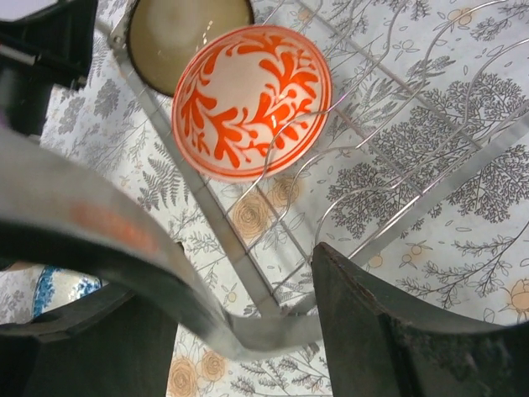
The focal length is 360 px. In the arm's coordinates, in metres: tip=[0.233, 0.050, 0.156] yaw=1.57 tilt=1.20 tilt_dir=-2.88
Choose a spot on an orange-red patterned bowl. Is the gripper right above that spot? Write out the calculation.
Orange-red patterned bowl: pixel (255, 80)
Spot straight below the gripper: (363, 270)
Error right in the picture ≈ -0.044 m
Error up in the picture ≈ 0.134 m
Picture right, in the arm's axes = (cos(yaw), sin(yaw)) = (cos(1.57), sin(1.57)) = (0.001, 1.000)
Picture up, in the arm's axes = (-sin(yaw), cos(yaw)) = (-1.000, 0.001)
Move = error right × picture right + error up × picture up = -0.044 × (0.001, 1.000) + 0.134 × (-1.000, 0.001) = (-0.134, -0.044) m
New position = tip + move = (0.233, 0.050) + (-0.134, -0.044) = (0.099, 0.006) m
Distance to move = √((-0.134)² + (-0.044)²) = 0.141 m
Lined up (within 0.02 m)? 0.141 ≥ 0.02, so no
